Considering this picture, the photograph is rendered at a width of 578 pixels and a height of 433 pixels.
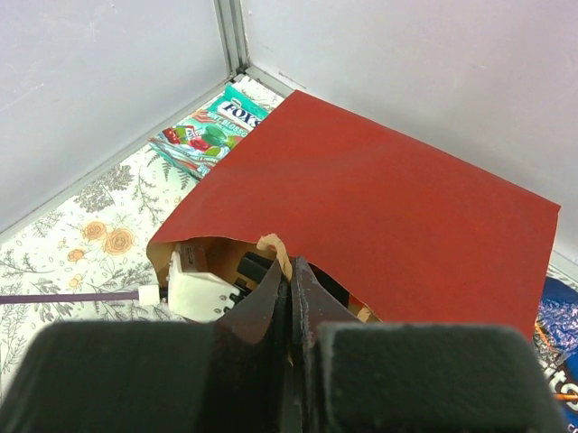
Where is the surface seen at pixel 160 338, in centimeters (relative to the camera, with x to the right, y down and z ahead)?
(-1.3, 1.1, 3.4)

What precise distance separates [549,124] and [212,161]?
39.9 cm

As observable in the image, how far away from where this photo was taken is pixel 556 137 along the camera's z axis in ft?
1.20

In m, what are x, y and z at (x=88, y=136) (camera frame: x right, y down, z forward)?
(-0.307, -0.127, 0.529)

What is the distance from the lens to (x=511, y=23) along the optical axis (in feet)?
1.06

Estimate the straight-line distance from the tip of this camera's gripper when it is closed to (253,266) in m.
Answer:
0.15

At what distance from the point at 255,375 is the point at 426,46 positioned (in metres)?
0.44

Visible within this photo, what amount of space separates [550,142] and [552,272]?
0.556 feet

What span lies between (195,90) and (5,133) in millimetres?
295

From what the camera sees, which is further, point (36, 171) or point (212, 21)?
point (212, 21)

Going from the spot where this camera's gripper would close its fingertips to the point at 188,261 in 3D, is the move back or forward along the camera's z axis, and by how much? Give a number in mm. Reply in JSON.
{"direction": "forward", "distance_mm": 149}

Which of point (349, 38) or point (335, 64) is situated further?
point (335, 64)

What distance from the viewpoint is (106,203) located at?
19.30 inches

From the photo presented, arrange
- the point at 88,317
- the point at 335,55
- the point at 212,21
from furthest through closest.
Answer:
the point at 212,21, the point at 335,55, the point at 88,317

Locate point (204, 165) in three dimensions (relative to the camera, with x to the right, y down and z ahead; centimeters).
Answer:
(-12.2, -7.7, 49.3)

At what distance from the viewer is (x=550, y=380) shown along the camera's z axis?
1.172 feet

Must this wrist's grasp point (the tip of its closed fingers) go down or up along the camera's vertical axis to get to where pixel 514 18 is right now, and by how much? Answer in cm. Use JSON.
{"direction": "up", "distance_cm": 20.4}

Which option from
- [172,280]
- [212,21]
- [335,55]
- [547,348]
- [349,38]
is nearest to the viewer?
[172,280]

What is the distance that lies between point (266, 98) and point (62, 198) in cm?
34.6

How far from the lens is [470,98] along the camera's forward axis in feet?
1.32

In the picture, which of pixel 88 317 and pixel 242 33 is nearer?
pixel 88 317

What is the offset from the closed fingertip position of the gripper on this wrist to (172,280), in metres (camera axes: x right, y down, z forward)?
(-0.098, 0.031, 0.144)

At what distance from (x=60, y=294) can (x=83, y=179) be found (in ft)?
0.62

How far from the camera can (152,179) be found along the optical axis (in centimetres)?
51.1

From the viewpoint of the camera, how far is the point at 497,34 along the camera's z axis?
33.9 cm

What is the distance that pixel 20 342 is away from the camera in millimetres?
398

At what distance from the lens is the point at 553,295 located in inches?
15.10
